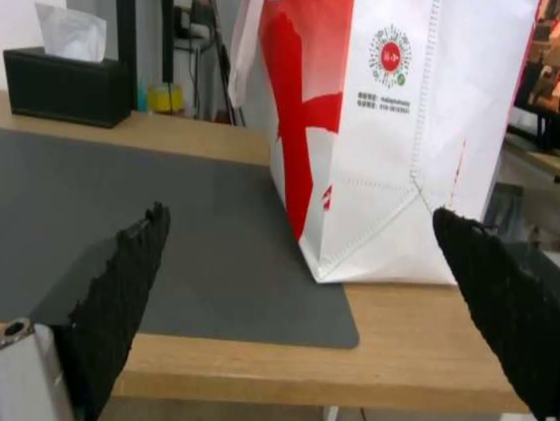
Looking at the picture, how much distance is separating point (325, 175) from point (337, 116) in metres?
0.05

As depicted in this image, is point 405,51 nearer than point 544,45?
Yes

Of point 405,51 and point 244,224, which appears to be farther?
point 244,224

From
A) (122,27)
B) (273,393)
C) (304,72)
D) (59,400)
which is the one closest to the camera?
(59,400)

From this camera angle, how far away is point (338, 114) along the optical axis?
1.070 ft

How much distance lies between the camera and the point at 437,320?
1.207 ft

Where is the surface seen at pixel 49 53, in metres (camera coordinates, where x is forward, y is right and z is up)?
(0.672, -0.483, 0.246)

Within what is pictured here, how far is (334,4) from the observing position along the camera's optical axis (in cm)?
31.2

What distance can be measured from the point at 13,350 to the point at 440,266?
405 millimetres

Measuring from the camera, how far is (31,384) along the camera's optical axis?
60 millimetres

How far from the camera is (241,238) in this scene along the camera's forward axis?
432 mm

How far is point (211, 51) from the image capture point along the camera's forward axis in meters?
2.46

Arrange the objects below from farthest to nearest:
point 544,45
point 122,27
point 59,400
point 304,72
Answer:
point 544,45, point 122,27, point 304,72, point 59,400

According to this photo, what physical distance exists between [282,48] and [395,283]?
0.25 metres

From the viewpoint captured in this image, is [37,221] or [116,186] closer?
[37,221]

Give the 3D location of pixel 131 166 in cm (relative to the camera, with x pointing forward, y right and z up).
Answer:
(55.7, -25.6, 5.7)

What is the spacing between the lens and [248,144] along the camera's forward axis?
74.5 centimetres

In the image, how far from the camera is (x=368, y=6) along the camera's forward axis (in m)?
0.31

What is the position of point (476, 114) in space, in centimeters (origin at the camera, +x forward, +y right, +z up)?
(34.5, 20.9, 7.6)

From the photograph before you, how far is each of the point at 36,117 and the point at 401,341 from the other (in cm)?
74.7

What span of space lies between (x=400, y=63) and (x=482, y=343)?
241 millimetres

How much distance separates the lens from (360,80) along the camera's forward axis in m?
0.32

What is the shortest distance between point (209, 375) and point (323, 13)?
273 millimetres
